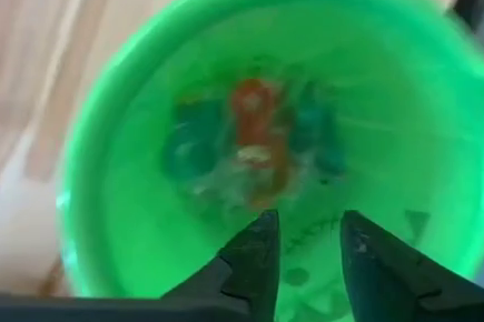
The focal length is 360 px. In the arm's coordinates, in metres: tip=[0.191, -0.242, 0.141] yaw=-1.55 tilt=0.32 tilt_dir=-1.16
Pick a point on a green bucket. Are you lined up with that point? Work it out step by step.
Green bucket: pixel (331, 24)
Where the gripper would land: (247, 162)
Gap right in the picture ~ 0.021 m
Gap up in the picture ~ 0.066 m
Picture right, in the arm's axes = (cos(yaw), sin(yaw)) = (cos(-1.55), sin(-1.55)) = (0.021, -1.000)
Picture up, in the arm's axes = (-sin(yaw), cos(yaw)) = (1.000, 0.021)
Move = gap right * picture right + gap up * picture up = 0.021 * (0.021, -1.000) + 0.066 * (1.000, 0.021) = (0.066, -0.020) m
New position = tip + move = (0.191, -0.242) + (0.066, -0.020) = (0.257, -0.262) m
Distance to move = sqrt(0.066**2 + (-0.020)**2) = 0.069 m
Lined up (within 0.02 m)? 0.069 >= 0.02, so no
